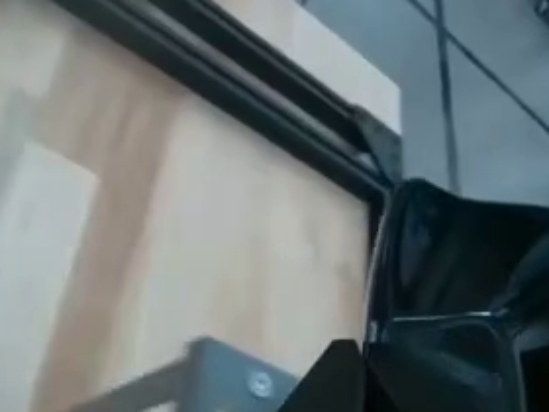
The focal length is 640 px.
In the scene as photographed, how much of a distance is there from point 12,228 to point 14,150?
0.047 meters

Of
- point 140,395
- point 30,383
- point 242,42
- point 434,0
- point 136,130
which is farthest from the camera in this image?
point 434,0

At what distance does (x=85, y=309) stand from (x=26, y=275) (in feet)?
0.113

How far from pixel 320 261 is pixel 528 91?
149.11 inches

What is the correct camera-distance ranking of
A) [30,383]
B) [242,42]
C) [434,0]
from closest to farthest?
[30,383], [242,42], [434,0]

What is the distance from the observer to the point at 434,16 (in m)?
3.423

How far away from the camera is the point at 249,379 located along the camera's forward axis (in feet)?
0.702

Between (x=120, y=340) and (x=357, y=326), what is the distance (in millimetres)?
201

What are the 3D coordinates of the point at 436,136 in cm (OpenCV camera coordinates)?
(72.2, -30.7, 285.9)

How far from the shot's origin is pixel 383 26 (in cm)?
298.0

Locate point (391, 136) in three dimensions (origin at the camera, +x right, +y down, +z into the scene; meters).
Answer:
(0.110, -0.065, 0.605)

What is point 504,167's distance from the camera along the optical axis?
3.203m

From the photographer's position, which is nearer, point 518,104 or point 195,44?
point 195,44

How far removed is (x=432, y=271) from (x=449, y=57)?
11.150 feet

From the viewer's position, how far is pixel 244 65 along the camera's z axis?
1.665 feet

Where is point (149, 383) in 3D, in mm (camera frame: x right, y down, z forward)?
(-46, 66, 234)

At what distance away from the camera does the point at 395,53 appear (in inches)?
115.62

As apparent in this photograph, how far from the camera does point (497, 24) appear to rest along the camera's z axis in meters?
4.036

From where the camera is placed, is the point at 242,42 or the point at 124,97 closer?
the point at 124,97

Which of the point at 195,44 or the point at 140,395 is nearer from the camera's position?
the point at 140,395

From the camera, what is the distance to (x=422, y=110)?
287.4 cm

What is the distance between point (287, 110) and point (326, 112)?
0.050 m

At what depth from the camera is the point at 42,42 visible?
1.309 ft
